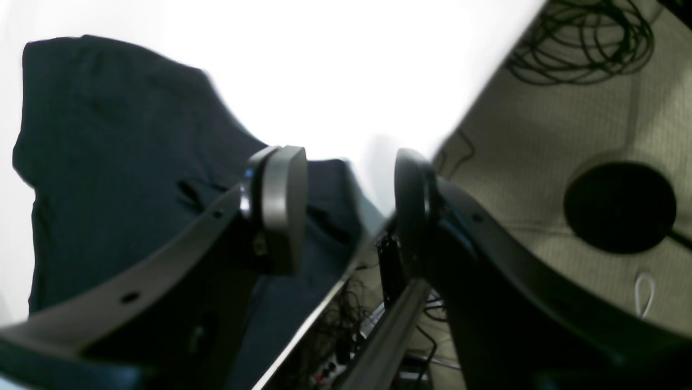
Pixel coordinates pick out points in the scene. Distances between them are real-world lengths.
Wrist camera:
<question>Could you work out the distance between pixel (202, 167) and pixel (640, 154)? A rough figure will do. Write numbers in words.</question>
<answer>Eighty-eight centimetres.</answer>
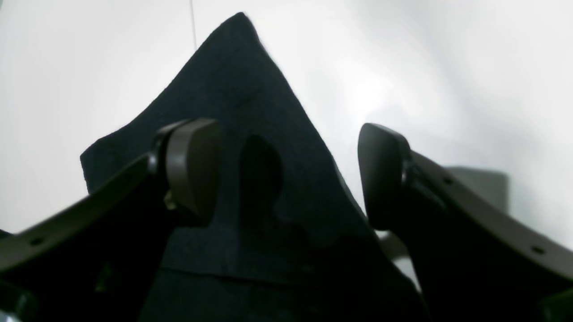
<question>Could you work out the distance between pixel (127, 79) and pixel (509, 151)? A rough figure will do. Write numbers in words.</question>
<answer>Twenty-three centimetres.</answer>
